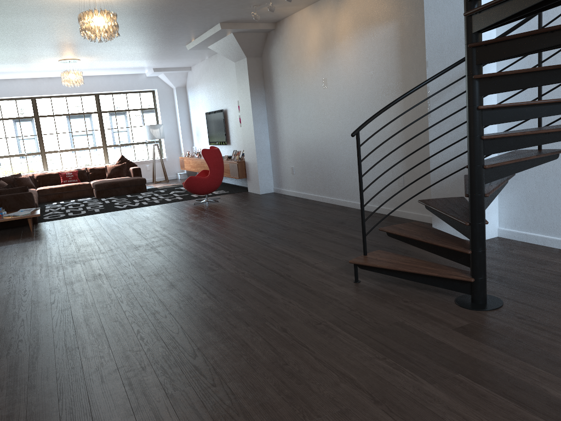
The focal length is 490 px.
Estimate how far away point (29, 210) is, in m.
8.014
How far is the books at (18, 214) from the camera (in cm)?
766.0
